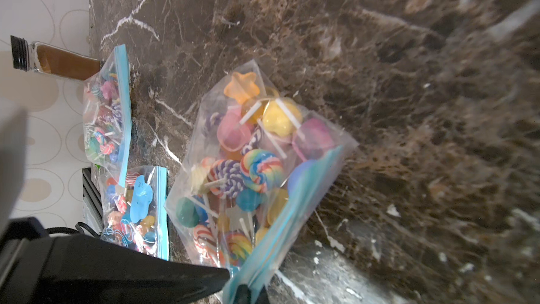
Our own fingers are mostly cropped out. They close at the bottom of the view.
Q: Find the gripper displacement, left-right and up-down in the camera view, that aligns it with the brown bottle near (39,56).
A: 32.5 cm to the left, then 10.6 cm up.
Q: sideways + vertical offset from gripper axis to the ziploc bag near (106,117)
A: 20.4 cm to the left, then 3.4 cm up.
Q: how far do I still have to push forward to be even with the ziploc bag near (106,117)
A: 22.4 cm.
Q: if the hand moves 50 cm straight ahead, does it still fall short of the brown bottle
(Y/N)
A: N.
